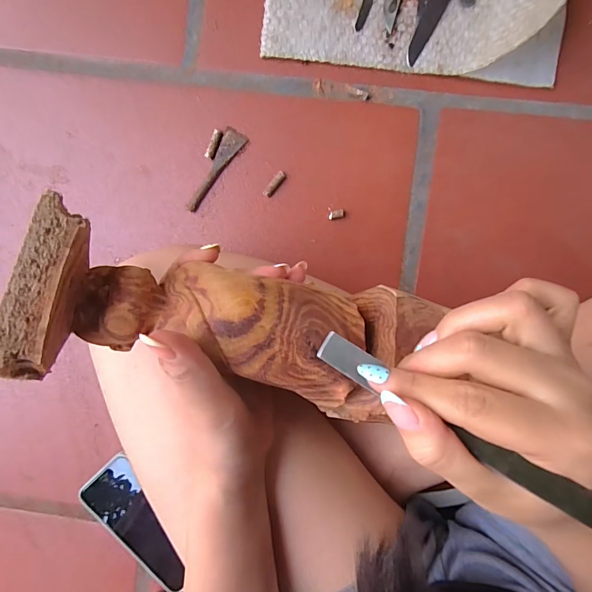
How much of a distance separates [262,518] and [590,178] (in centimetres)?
44.8

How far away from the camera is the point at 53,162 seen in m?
0.418

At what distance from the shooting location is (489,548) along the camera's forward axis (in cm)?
31.0

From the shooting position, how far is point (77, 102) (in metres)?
0.415

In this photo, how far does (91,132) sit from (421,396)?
0.451 m

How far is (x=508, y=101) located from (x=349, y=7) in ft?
0.639

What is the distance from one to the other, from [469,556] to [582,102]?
0.450 m

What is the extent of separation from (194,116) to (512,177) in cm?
35.2

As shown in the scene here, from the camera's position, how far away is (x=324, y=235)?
396 millimetres

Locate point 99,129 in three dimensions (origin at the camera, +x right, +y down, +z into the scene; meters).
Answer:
(-0.225, -0.191, 0.415)

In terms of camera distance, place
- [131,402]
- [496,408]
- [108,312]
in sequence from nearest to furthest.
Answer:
[496,408] → [108,312] → [131,402]

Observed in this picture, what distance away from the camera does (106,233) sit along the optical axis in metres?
0.413

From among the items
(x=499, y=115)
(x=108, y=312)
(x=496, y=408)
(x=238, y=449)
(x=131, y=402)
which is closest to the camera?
(x=496, y=408)

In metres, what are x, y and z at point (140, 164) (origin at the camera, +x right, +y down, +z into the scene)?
(-0.177, -0.149, 0.412)

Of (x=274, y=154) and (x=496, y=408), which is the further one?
(x=274, y=154)

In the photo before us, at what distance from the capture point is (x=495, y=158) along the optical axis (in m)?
0.382

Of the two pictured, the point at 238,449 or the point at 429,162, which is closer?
the point at 238,449

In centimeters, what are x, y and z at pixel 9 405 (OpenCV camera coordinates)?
(-33.4, 12.8, 42.3)

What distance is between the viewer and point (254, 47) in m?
0.395

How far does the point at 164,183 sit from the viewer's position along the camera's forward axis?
0.409 meters

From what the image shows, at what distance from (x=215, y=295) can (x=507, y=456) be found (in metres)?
0.147

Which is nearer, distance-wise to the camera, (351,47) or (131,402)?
(131,402)

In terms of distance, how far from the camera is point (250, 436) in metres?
0.211
